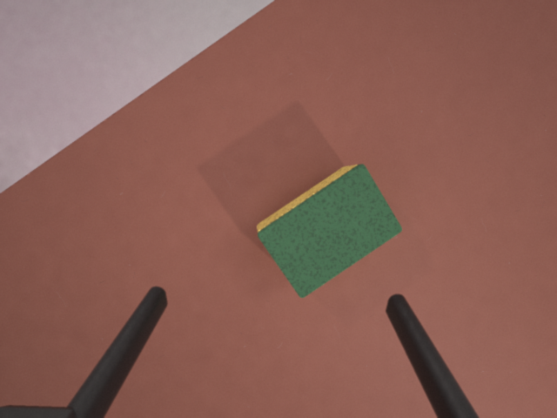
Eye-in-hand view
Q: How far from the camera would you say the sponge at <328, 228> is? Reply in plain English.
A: The depth of the sponge at <328, 228> is 17.9 cm.
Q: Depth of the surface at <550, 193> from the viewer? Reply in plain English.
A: By my estimate, the surface at <550, 193> is 23.3 cm from the camera.
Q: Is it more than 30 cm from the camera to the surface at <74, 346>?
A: no
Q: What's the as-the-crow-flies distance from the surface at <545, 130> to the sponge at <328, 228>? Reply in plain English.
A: As the crow flies, the surface at <545, 130> to the sponge at <328, 228> is 22.0 cm.
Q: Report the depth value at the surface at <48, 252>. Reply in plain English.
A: The camera sees the surface at <48, 252> at a depth of 20.1 cm.
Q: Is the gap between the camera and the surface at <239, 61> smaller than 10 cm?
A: no
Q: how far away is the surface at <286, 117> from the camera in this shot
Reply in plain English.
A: From the lens, the surface at <286, 117> is about 20.6 cm away.
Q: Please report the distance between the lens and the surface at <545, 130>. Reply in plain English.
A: In this image, the depth of the surface at <545, 130> is roughly 22.6 cm.
